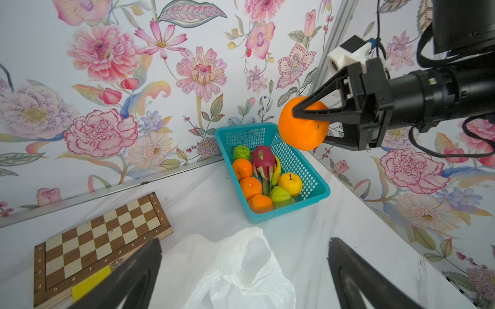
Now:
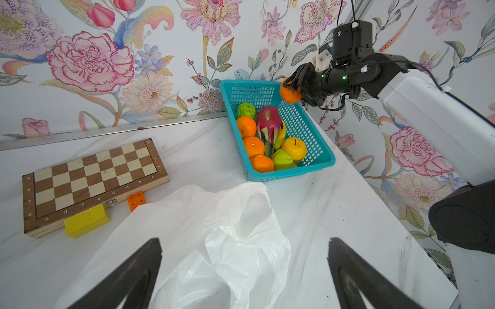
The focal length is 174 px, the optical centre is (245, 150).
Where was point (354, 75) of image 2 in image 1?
moved
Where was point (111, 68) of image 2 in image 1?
[117, 135]
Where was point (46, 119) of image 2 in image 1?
[59, 187]
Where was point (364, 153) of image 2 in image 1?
[360, 177]
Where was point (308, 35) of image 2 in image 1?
[288, 80]
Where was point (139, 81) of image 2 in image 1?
[143, 141]
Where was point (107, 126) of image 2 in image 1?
[114, 184]
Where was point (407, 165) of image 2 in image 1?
[402, 185]
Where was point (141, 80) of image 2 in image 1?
[144, 140]
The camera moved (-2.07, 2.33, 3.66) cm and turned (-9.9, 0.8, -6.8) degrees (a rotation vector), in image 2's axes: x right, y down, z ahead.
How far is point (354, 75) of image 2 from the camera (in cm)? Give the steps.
In image 1: it moved, so can't triangulate
Depth ~ 34.6 cm
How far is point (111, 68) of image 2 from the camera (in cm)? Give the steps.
In image 1: (117, 135)
Lens distortion: small, but non-square pixels can throw off triangulation
Depth ~ 41.8 cm
